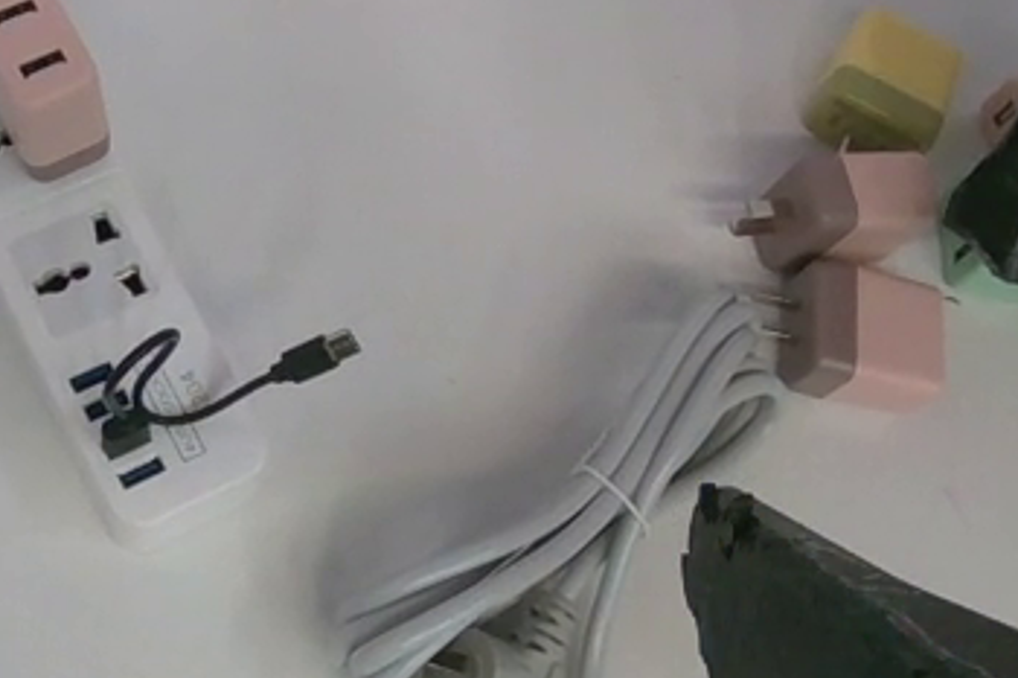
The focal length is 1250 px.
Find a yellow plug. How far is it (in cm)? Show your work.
Position in the image: (882, 91)
Endpoints: (832, 63), (943, 121)
Apparent size = √((943 - 832)² + (121 - 63)²) = 125 px
Actual size ≈ 4.3 cm
Depth = focal length × actual size / apparent size = 1250 × 4.3 / 125 = 43.0 cm
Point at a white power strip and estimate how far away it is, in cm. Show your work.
Position in the image: (88, 280)
Endpoints: (15, 321), (162, 245)
Apparent size = √((162 - 15)² + (321 - 245)²) = 165 px
Actual size ≈ 4.8 cm
Depth = focal length × actual size / apparent size = 1250 × 4.8 / 165 = 36.4 cm
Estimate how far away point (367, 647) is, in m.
0.337
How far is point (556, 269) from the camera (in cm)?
42.1
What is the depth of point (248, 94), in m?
0.429
